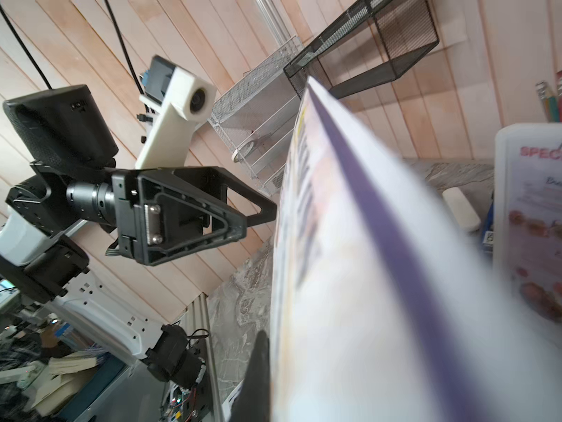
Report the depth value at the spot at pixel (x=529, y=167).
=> Approx. 23.3 cm
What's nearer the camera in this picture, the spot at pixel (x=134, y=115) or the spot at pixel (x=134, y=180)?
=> The spot at pixel (x=134, y=180)
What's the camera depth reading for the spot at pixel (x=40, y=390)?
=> Approx. 71.0 cm
